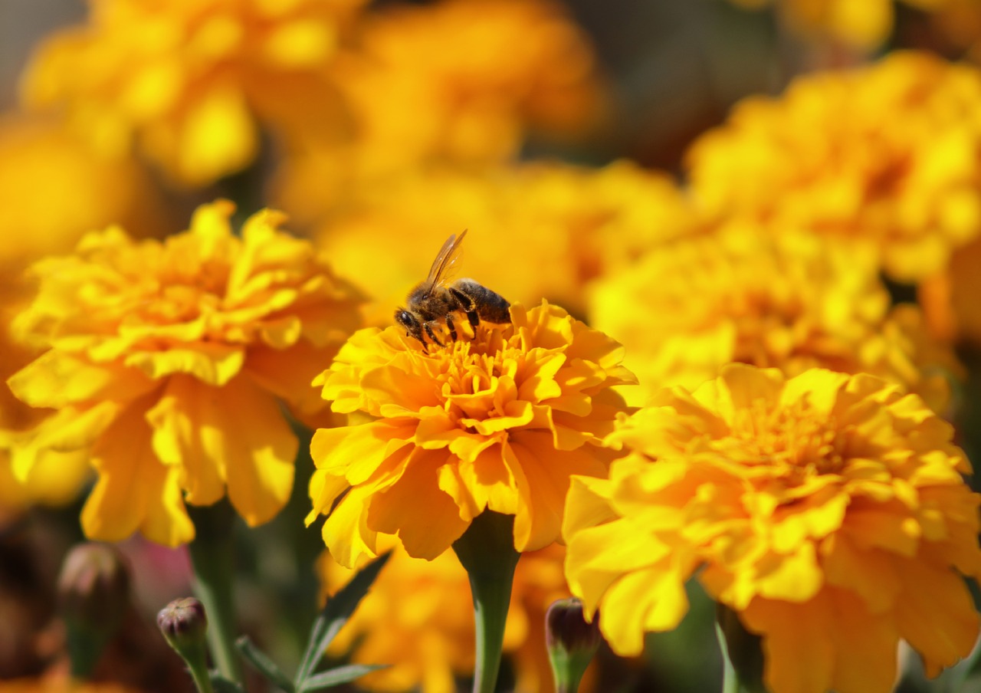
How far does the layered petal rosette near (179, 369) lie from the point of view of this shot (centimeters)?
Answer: 21.1
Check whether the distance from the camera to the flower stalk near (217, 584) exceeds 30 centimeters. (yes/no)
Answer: no
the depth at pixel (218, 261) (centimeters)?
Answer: 22.6
